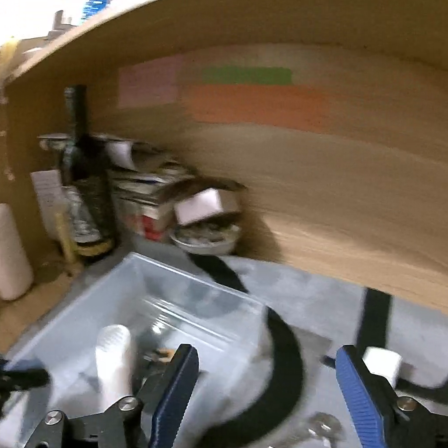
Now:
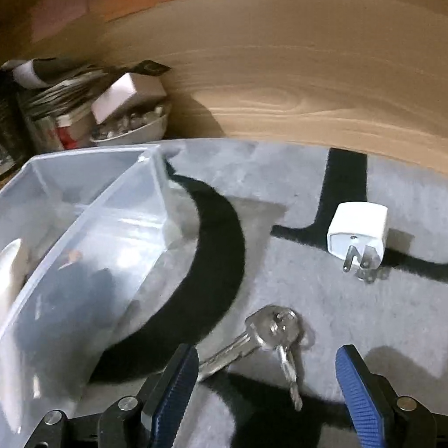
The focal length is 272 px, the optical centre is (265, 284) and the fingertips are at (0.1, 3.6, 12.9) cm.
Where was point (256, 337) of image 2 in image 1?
[309, 430]
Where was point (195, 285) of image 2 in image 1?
[271, 394]
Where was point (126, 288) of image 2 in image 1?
[218, 387]
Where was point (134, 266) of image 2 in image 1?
[223, 370]
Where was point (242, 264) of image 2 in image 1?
[301, 382]
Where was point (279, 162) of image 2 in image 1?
[328, 300]
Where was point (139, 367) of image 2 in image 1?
[230, 445]
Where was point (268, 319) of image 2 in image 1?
[318, 420]
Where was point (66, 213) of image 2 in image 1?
[153, 306]
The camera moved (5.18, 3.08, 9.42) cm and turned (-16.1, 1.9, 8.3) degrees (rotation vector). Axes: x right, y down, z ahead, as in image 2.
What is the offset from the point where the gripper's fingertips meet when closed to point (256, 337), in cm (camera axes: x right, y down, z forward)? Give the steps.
Match in image 1: (309, 430)
Lens distortion: too large to triangulate
Depth ≈ 15.0 cm
Right of the camera = (x - centre x) * depth / focal length = (256 - 265) * 15.0 / 272 = -0.5 cm
Down from the camera = (y - centre y) * depth / focal length = (337 - 284) * 15.0 / 272 = 2.9 cm
From the fingertips = (right, down, depth) - fingertips = (-0.5, 2.9, 15.0) - (0.1, 3.6, 12.9) = (-0.6, -0.7, 2.1) cm
Is that point where the fingertips would close? no
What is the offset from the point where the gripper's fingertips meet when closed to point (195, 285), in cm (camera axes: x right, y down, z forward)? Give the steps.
Match in image 1: (271, 394)
Lens distortion: small
Corrected for the turn = (271, 394) rotated by (16.1, -1.9, -8.3) degrees = (271, 311)
Disparity in x = 271 - 195 = 76 px
Pixels from centre = 271 - 265 = 6 px
Depth = (focal length * move right - pixels from centre * move ahead) / disparity = (272 * 5.18 - 6 * 9.42) / 76 = (1408.96 - 56.52) / 76 = 1352.44 / 76 = 17.8 cm
Right of the camera = (x - centre x) * depth / focal length = (195 - 265) * 17.8 / 272 = -4.6 cm
Down from the camera = (y - centre y) * depth / focal length = (285 - 284) * 17.8 / 272 = 0.1 cm
From the fingertips = (right, down, depth) - fingertips = (-4.6, 0.1, 17.8) - (0.1, 3.6, 12.9) = (-4.7, -3.5, 4.9) cm
Is that point where the fingertips would close? no
